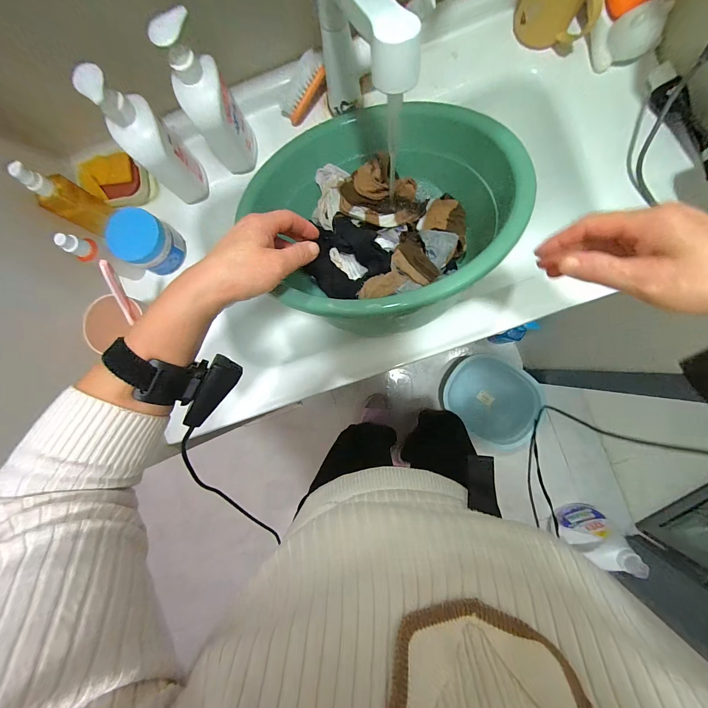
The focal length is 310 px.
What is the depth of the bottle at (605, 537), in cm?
104.7
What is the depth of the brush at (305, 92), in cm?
47.8
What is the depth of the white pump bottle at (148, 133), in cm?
42.5
